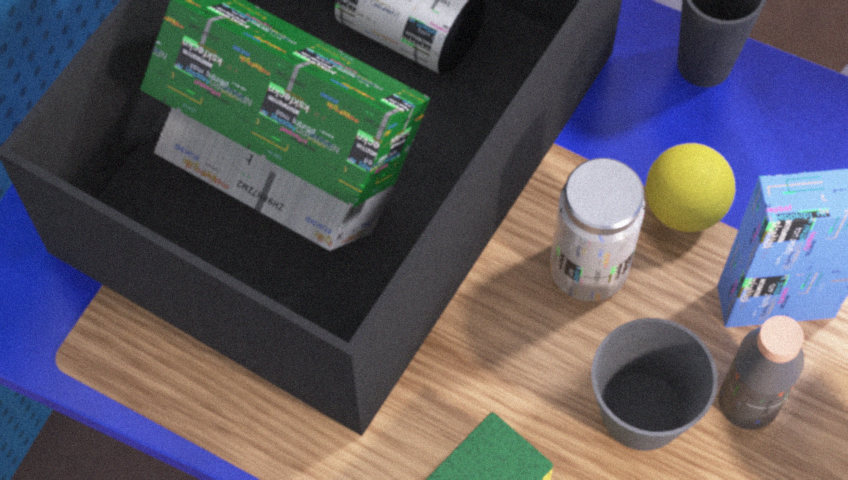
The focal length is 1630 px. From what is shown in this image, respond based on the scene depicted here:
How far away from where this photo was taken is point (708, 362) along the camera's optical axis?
1.195m

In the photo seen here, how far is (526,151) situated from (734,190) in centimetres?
16.8

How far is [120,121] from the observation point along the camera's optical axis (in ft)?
4.279

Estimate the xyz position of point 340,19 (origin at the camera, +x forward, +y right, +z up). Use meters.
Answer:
(1.370, -0.070, 0.185)

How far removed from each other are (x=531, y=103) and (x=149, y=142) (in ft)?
1.122

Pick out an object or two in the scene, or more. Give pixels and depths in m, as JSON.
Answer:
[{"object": "ball", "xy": [690, 187], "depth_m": 1.264}, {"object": "jar", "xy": [596, 229], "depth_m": 1.179}]

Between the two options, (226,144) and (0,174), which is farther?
(0,174)

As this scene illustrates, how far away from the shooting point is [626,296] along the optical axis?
1.298 meters

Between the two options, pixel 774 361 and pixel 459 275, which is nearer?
pixel 774 361

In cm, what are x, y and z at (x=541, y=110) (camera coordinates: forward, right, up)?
(125.2, 9.0, 9.9)

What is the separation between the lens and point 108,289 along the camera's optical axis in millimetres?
1304

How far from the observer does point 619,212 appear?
3.872ft

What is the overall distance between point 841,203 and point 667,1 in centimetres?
76.7

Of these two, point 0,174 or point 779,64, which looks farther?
point 0,174

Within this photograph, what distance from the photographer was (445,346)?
4.202 ft

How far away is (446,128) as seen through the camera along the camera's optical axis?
53.58 inches

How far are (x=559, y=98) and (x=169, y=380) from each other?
1.237 feet

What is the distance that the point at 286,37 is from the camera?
1212 mm
